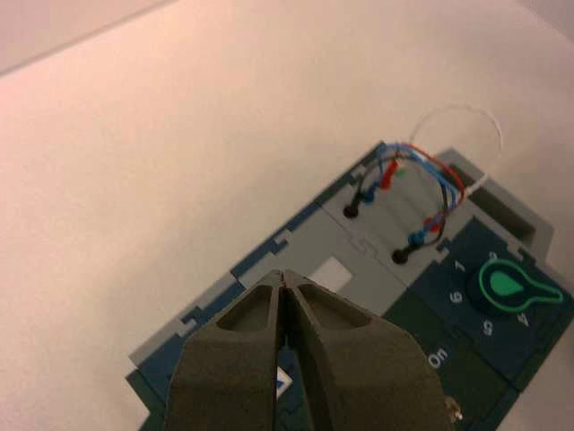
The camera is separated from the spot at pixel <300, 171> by 47.0 centimetres.
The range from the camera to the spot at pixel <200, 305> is 30.7 centimetres.
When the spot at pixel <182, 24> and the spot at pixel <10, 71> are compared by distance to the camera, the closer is the spot at pixel <10, 71>.
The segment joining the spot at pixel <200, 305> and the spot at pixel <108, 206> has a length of 18.8 centimetres.
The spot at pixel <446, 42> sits 59.2 centimetres from the camera.
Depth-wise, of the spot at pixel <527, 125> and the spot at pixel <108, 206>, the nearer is the spot at pixel <108, 206>.
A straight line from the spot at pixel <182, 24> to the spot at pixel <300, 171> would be 29.0 centimetres long.
